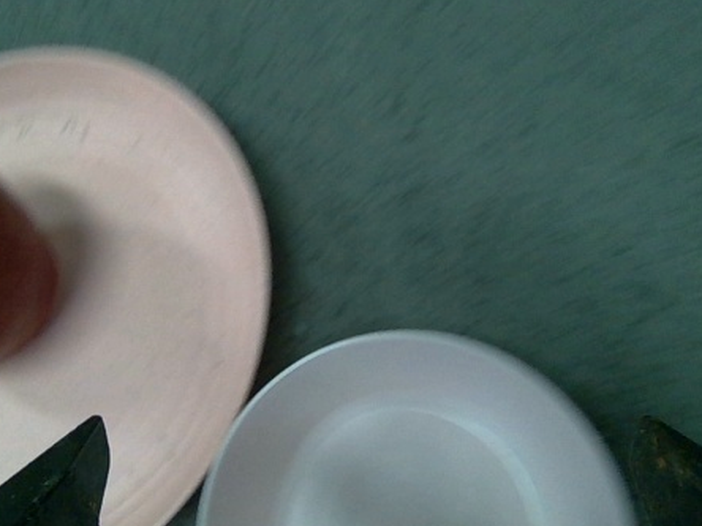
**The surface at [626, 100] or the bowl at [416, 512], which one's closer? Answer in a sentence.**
The bowl at [416, 512] is in front.

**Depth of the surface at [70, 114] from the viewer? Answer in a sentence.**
I'd say 28.0 centimetres.

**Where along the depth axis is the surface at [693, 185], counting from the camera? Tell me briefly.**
Looks like 24.7 centimetres.

